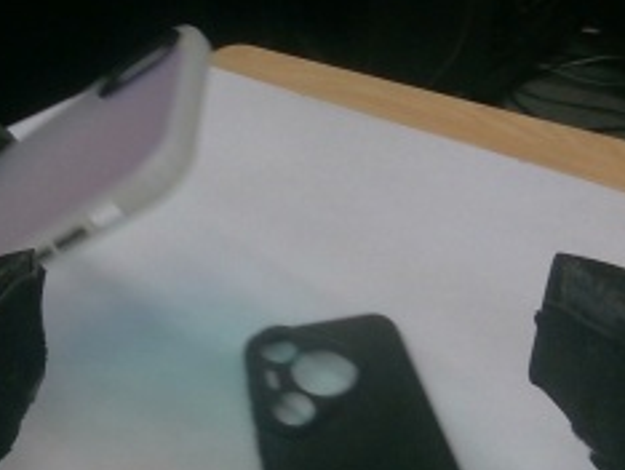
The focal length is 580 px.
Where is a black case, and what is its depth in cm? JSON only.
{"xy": [359, 465], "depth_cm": 23.1}
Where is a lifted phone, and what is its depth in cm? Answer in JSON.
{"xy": [68, 172], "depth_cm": 16.3}
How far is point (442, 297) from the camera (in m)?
0.308
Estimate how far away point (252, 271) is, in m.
0.346
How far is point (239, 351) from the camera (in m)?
0.300
